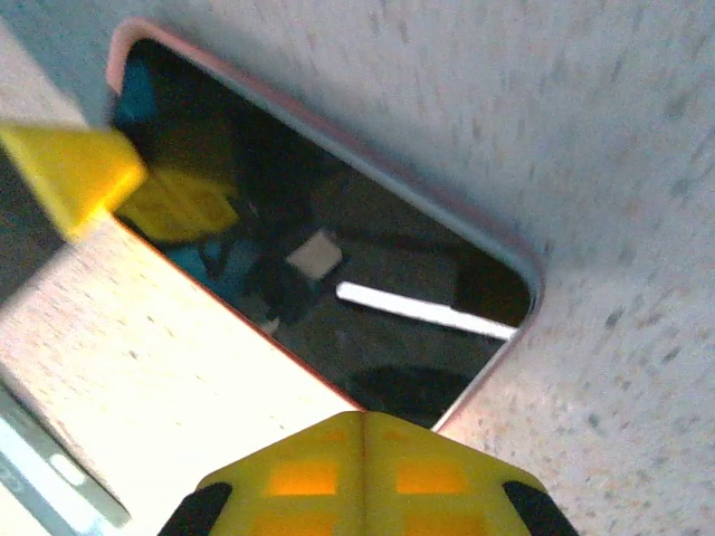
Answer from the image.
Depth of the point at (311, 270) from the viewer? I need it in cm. Approximately 14 centimeters.
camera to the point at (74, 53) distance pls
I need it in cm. Close to 16 centimeters.
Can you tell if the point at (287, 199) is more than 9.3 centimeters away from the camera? Yes
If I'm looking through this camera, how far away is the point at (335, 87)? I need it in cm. That's 12 centimeters.
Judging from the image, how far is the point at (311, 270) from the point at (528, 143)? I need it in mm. Approximately 74 millimeters.
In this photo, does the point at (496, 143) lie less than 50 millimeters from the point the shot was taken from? No
